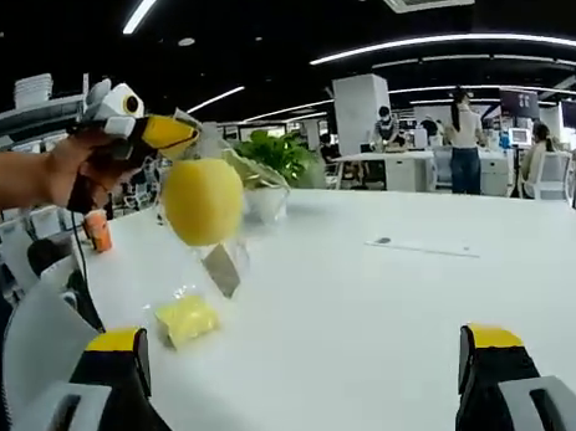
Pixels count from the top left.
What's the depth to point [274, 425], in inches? 8.0
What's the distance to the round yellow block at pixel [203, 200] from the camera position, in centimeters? 19.1
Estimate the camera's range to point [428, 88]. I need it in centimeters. 487.5
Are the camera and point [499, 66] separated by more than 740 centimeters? Nope.
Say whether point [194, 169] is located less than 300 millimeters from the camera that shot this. Yep.
